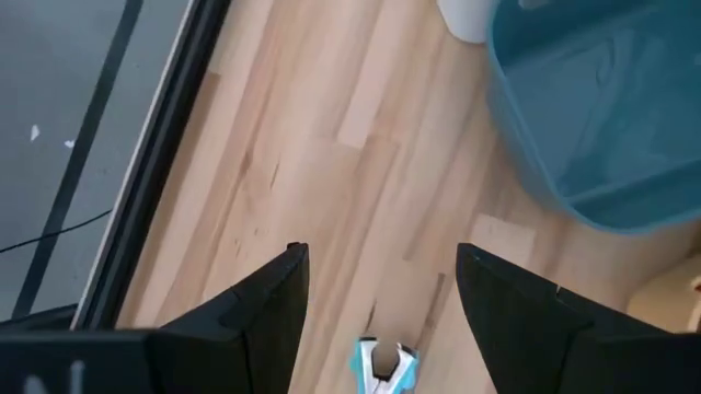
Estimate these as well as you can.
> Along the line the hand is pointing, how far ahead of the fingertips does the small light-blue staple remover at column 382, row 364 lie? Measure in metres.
0.108
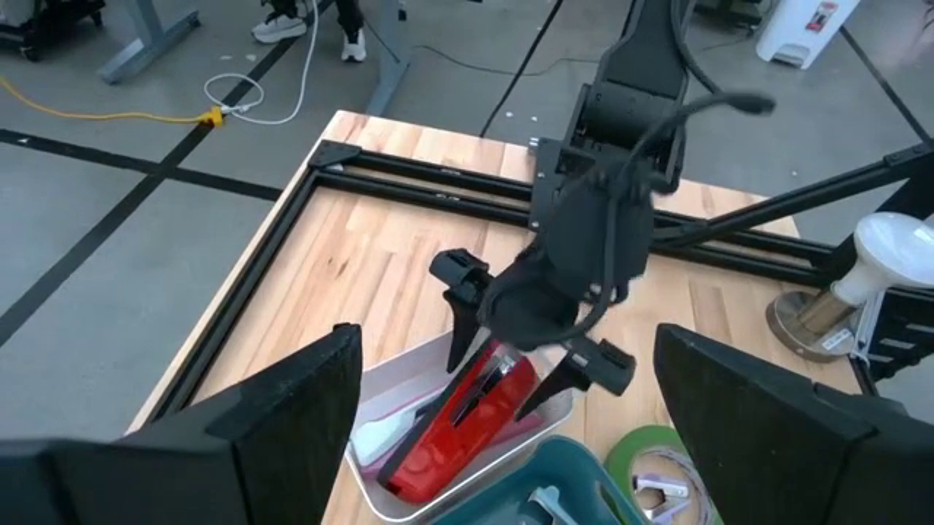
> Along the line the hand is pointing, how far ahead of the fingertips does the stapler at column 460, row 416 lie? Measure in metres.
0.240
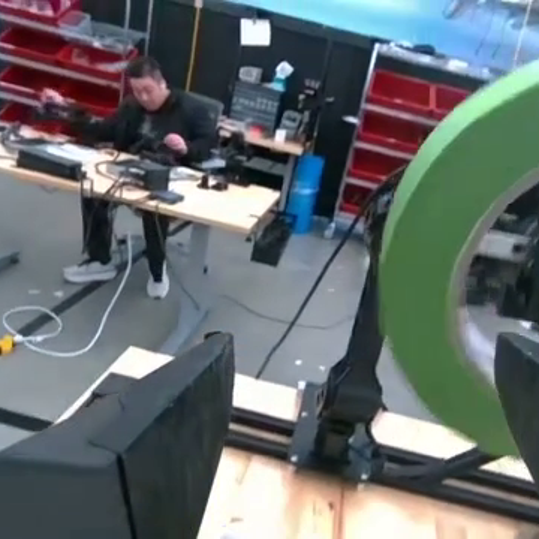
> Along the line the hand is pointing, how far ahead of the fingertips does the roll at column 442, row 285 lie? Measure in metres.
0.023
